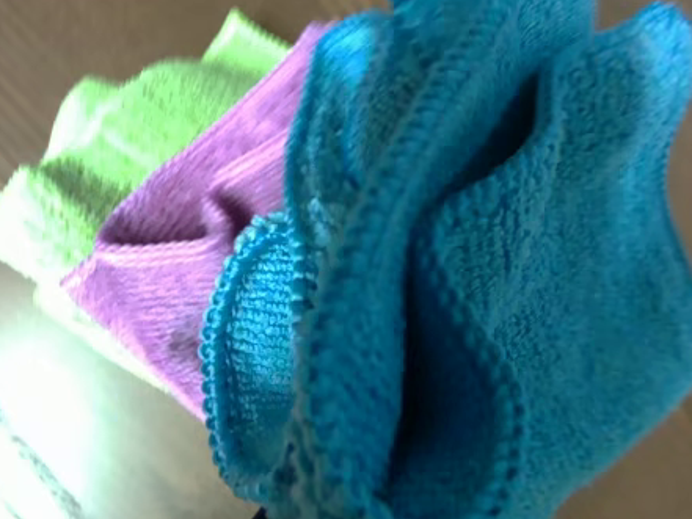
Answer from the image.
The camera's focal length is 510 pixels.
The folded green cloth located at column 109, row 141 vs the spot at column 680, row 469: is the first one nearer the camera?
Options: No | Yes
Yes

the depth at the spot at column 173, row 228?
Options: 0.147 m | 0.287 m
0.147 m

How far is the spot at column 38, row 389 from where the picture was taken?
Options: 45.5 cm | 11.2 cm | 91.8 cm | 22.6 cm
22.6 cm

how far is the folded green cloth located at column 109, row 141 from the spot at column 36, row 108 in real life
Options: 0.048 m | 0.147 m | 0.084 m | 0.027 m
0.084 m

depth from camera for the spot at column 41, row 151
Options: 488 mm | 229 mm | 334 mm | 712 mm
229 mm

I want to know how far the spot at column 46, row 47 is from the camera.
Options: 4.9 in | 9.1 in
9.1 in

